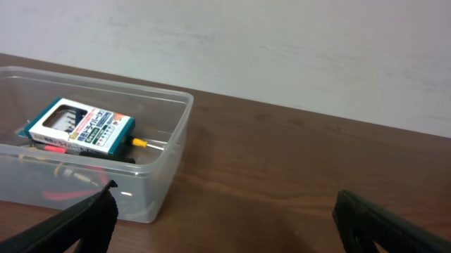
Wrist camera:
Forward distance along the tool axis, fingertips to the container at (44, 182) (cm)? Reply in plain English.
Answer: Depth-wise, along the approach, the container at (44, 182) lies in front of the fingers by 12.2 centimetres.
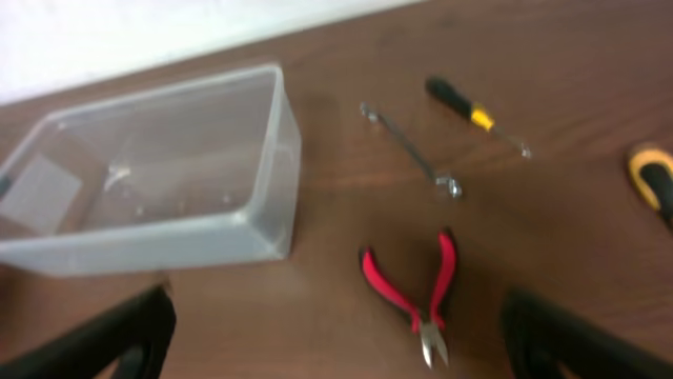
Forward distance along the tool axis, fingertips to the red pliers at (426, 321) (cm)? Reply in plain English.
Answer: Depth-wise, along the approach, the red pliers at (426, 321) lies in front of the fingers by 12.7 centimetres.
